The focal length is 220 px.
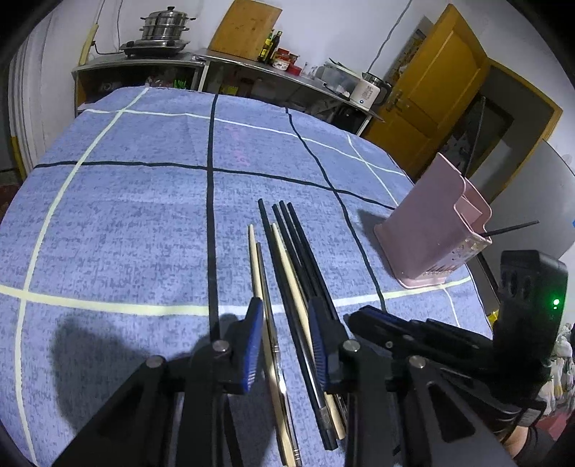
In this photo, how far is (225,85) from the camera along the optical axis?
1072 millimetres

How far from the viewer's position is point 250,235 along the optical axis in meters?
0.192

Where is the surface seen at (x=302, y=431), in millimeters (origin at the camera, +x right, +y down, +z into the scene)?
(12, 124, 109)

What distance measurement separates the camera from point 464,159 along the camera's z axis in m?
2.747

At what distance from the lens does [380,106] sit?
116.1cm

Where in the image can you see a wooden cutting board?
(248, 28)

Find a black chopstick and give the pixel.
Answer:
(514, 227)

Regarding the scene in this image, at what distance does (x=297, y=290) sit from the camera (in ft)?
0.577

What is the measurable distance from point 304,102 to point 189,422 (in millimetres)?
1647

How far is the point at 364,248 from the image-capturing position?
245 millimetres

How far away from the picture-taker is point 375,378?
0.193ft

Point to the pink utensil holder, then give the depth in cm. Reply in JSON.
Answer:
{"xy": [431, 230], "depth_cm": 20.3}

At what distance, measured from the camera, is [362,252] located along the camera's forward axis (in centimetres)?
23.9

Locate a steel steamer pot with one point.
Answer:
(164, 25)

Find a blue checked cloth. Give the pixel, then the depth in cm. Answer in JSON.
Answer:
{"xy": [143, 215], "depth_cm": 15.8}

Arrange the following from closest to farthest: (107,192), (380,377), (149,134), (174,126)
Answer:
(380,377) → (107,192) → (149,134) → (174,126)

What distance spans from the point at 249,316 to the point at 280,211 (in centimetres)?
14.4

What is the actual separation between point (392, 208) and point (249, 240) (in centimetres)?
27.9

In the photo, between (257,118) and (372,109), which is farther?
(372,109)

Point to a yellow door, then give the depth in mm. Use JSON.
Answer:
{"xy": [427, 104], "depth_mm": 1146}

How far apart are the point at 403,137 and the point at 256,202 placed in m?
1.742

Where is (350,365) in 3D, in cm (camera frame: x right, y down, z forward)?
(2.4, 4.2, 6.8)

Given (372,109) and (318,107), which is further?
(318,107)
